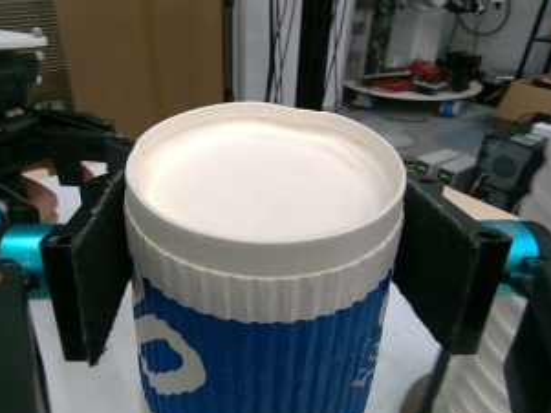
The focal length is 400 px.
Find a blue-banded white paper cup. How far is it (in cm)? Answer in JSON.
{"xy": [266, 183], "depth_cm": 8.7}
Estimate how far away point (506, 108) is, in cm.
229.8
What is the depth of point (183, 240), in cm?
7.1
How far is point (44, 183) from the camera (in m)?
0.544
